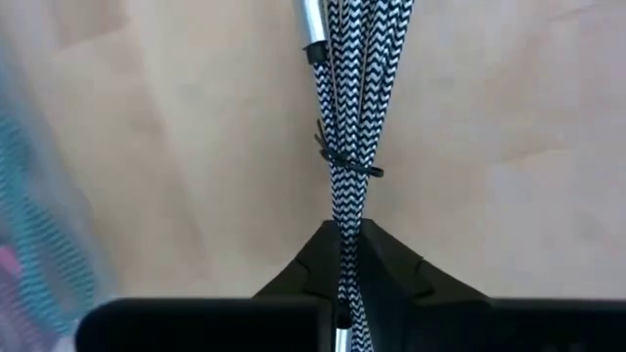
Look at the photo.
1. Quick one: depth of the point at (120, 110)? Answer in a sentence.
I'd estimate 12.4 centimeters.
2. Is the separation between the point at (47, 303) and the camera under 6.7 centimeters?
No.
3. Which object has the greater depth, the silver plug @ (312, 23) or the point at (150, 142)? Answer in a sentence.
The point at (150, 142), it's more distant.
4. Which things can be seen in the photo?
patterned cable, black tie, gripper fingers, teal cord, wooden surface
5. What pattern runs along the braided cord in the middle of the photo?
black and white zigzag
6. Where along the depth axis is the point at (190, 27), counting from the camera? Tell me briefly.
Roughly 11.8 centimeters.
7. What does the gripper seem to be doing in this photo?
grasping a bundled cable
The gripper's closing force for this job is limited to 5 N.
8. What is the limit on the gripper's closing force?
5 N
